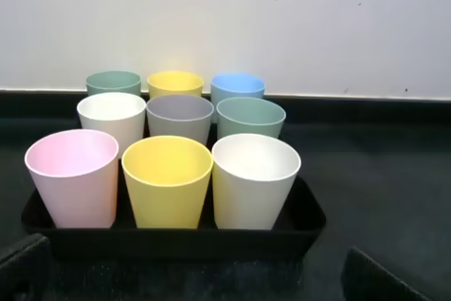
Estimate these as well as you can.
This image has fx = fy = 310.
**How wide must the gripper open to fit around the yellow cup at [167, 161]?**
65 mm or so.

